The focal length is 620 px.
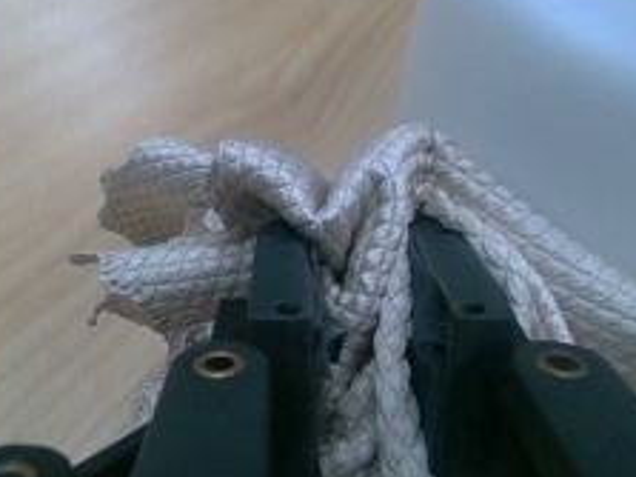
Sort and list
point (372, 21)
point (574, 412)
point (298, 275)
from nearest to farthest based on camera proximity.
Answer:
1. point (574, 412)
2. point (298, 275)
3. point (372, 21)

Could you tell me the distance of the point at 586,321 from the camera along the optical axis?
0.094 meters

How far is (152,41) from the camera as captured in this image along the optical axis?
25.9cm

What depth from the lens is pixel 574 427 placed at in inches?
2.40

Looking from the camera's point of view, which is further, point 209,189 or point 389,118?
point 389,118

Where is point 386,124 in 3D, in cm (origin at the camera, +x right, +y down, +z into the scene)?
(2.6, -4.4, 24.0)

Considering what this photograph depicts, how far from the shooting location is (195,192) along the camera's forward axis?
110 mm

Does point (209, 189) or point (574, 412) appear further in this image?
point (209, 189)

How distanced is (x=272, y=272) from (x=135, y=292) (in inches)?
1.14

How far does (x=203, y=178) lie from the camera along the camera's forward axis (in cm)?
10.4

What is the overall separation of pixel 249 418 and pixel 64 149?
0.604 feet

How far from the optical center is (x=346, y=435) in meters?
0.085

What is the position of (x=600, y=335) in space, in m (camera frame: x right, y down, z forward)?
(0.042, 0.015, 0.095)

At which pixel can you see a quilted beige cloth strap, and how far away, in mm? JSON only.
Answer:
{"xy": [372, 261], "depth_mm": 92}

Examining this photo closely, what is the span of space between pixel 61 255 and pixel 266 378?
0.145 metres

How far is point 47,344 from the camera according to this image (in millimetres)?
173

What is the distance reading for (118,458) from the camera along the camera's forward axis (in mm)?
68

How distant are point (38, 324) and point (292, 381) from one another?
5.09 inches
